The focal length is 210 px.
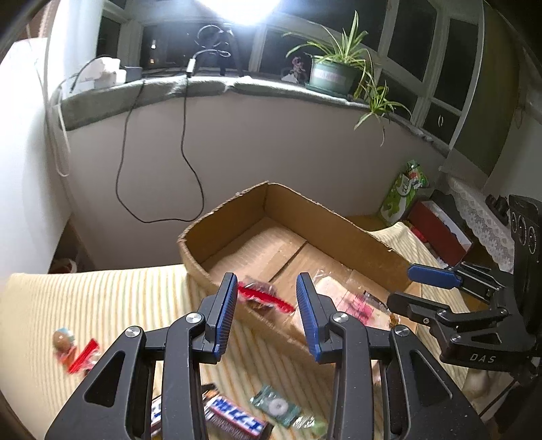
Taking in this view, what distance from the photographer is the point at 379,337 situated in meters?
0.06

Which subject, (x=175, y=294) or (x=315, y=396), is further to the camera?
(x=175, y=294)

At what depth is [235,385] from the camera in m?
0.15

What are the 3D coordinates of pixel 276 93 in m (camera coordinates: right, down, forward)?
(0.022, -0.301, 0.409)

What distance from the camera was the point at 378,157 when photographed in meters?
0.64

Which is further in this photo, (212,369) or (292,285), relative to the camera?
(292,285)

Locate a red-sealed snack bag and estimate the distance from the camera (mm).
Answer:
(261, 296), 166 mm

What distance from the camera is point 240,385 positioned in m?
0.15

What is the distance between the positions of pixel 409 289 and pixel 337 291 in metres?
0.11

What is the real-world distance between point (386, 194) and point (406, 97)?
1272 millimetres

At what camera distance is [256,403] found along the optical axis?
141mm

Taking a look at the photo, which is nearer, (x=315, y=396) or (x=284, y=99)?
(x=315, y=396)

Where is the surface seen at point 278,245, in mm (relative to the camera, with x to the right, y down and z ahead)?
(15, 29, 288)

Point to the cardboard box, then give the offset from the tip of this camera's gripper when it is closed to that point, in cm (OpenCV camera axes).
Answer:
(217, 216), offset (-5.8, -4.4, 10.9)

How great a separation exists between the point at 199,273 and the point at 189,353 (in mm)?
133

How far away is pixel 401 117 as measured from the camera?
1.34 meters

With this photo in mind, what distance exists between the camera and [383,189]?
2.528ft

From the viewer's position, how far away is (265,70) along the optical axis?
0.94 m

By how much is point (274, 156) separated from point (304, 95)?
18.1cm
